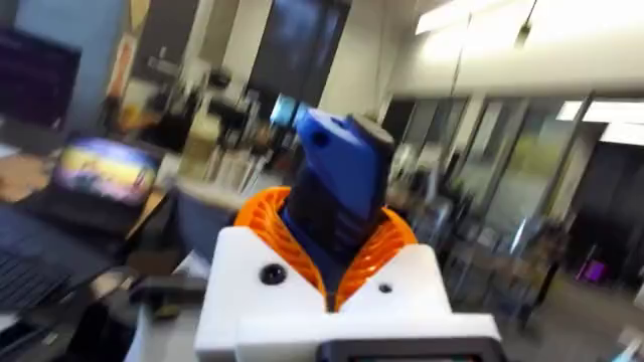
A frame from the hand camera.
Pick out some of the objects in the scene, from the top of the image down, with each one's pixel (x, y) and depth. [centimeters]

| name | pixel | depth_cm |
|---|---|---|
| black computer monitor | [37, 75] | 155.5 |
| dark office chair | [171, 133] | 459.4 |
| laptop | [97, 184] | 144.5 |
| dark office chair | [185, 223] | 150.8 |
| black keyboard | [22, 234] | 78.3 |
| black keyboard | [25, 283] | 66.0 |

